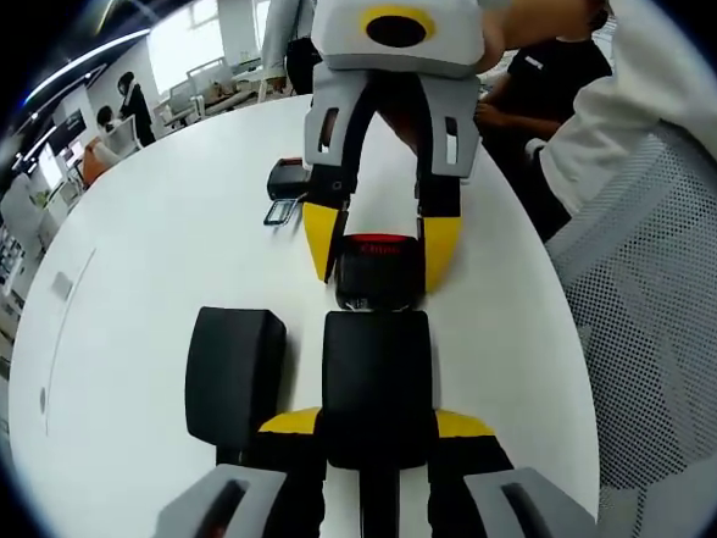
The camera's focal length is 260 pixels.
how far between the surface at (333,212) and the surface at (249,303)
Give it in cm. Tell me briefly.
Straight-line distance, the surface at (333,212) to the surface at (249,303): 8.1cm.
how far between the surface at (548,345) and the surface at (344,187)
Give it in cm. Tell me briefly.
Straight-line distance, the surface at (548,345) to the surface at (344,187): 16.0cm.
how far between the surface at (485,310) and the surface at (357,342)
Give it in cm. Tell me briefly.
Straight-line distance, the surface at (485,310) to the surface at (357,342): 9.1cm.
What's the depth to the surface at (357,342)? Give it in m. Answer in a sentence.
Seen from the camera, the surface at (357,342) lies at a depth of 0.106m.
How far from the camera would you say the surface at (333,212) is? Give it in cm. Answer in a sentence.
Along the camera's viewing axis, the surface at (333,212) is 14.2cm out.
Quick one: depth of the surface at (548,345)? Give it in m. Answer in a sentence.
The distance between the lens and the surface at (548,345) is 0.127m.
